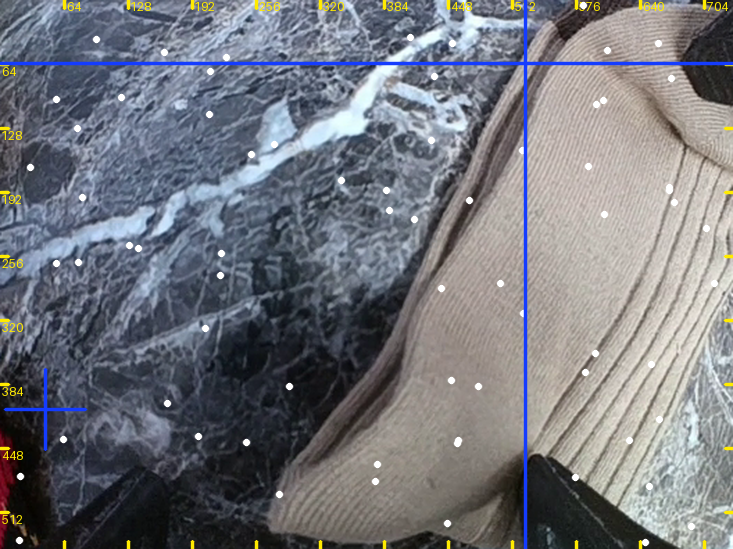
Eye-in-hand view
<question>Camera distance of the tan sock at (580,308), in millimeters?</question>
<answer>102 mm</answer>
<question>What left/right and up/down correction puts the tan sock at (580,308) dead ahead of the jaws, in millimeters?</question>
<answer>56 mm right, 31 mm up</answer>
